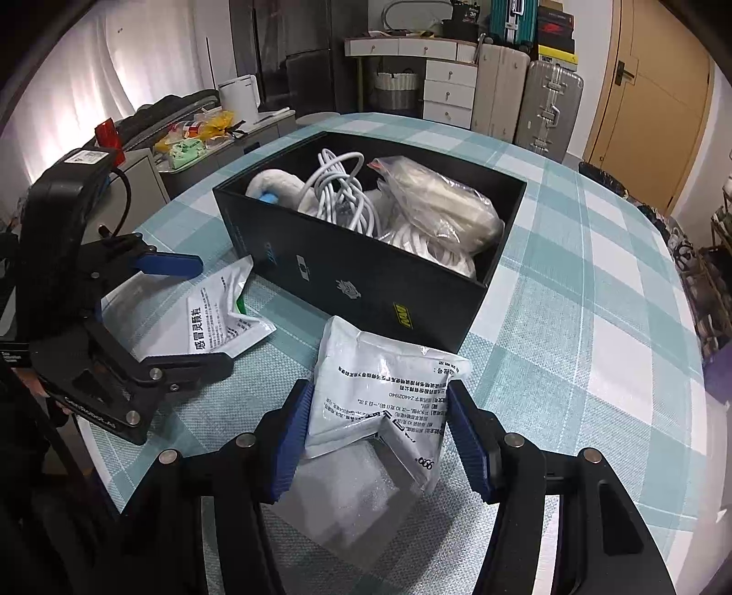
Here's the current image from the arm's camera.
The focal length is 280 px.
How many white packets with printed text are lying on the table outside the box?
Two packets

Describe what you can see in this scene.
A gripper with dark jaws holds a white printed packet over a table with a checked cloth, and another gripper is at the left beside a similar packet. An open black box on the table holds white cables and a clear plastic bag. Behind it are suitcases, white drawers, a wooden door and a curtained window.

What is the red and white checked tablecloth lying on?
The checked tablecloth is actually light blue-green and white, and it covers a table.

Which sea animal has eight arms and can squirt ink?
An octopus

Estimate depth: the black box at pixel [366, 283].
133 mm

